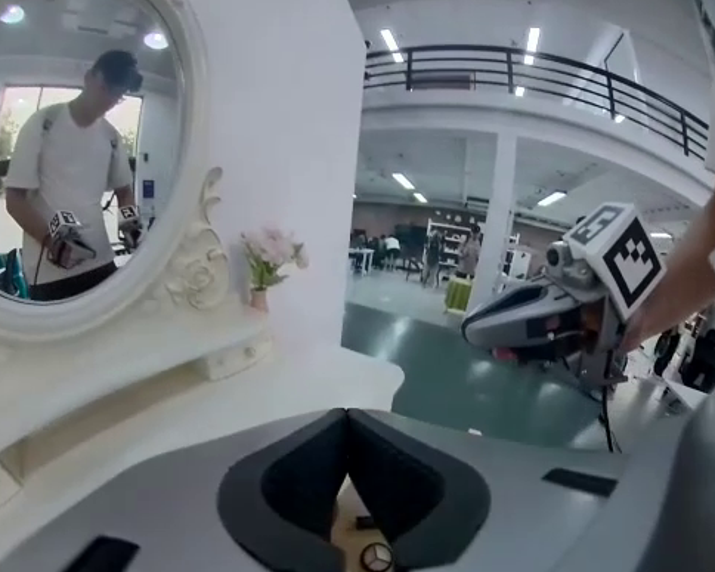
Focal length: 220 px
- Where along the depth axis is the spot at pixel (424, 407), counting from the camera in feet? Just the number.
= 5
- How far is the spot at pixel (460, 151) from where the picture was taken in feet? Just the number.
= 9
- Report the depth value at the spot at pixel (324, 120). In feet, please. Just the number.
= 2
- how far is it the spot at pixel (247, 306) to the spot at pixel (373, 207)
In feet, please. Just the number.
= 14
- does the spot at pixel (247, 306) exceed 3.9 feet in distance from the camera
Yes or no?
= No.
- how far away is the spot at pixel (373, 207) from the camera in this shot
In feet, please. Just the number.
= 14
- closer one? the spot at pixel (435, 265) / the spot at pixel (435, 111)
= spot at pixel (435, 111)
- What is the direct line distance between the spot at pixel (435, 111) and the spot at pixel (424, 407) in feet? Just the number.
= 10
